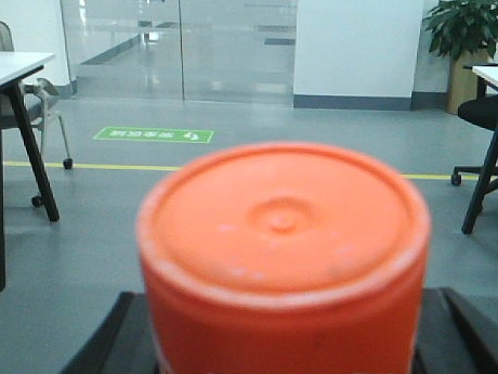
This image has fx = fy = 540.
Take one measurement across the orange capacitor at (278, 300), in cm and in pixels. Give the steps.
True span ≈ 3.9 cm
Endpoints: (147, 300), (421, 300)
Span in the image = 421 − 147 = 274 px
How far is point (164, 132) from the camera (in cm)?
371.3
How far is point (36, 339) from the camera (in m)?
1.698
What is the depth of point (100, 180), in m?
2.919
